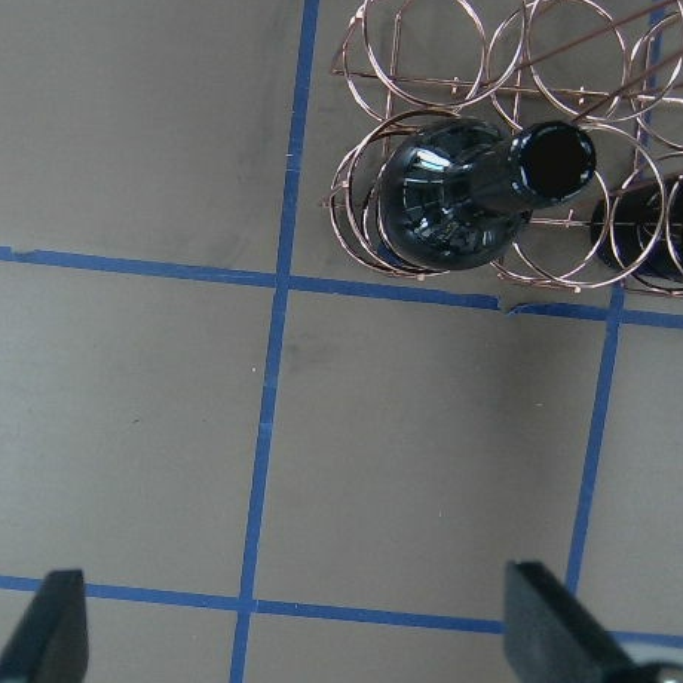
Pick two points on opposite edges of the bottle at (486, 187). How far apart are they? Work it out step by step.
Physical size ~ 6.3 cm
Opposite edges: (486, 123), (486, 263)
Size in pixels = 263 - 123 = 140 px
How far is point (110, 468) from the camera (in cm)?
49.5
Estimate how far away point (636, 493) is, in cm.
50.0
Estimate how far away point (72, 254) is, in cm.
47.9
